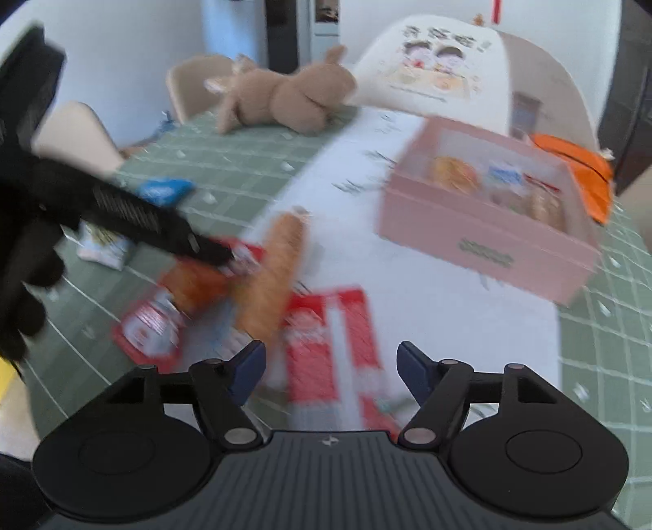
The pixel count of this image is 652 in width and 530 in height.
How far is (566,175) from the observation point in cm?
27.9

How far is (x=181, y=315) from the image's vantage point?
0.673ft

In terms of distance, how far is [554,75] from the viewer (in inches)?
16.94

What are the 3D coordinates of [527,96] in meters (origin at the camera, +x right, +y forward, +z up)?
(0.407, 0.445, 0.364)

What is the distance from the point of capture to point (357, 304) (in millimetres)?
228

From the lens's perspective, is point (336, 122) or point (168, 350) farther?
point (336, 122)

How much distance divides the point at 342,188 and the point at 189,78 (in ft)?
2.858

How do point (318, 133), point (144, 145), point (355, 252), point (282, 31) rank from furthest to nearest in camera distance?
1. point (282, 31)
2. point (144, 145)
3. point (318, 133)
4. point (355, 252)

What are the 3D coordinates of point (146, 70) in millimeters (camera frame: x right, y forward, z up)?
(-1309, 1514, 1461)

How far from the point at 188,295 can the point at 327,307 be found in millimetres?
102

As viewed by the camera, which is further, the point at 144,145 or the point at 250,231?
the point at 144,145

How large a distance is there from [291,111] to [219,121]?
0.438ft

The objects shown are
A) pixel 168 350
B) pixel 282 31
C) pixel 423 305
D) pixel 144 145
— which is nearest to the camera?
pixel 168 350

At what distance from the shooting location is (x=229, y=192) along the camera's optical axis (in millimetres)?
340

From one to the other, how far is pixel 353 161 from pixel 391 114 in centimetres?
19.9

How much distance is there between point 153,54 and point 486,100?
7.536 ft

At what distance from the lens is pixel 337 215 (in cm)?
30.5

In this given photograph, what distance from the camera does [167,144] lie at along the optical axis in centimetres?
46.7

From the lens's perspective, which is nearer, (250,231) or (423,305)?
(423,305)

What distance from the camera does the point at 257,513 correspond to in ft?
0.117

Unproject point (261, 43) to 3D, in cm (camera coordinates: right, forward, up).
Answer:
(-72.9, 252.0, 247.4)

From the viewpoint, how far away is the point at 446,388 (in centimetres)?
7.5

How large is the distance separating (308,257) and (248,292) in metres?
0.078
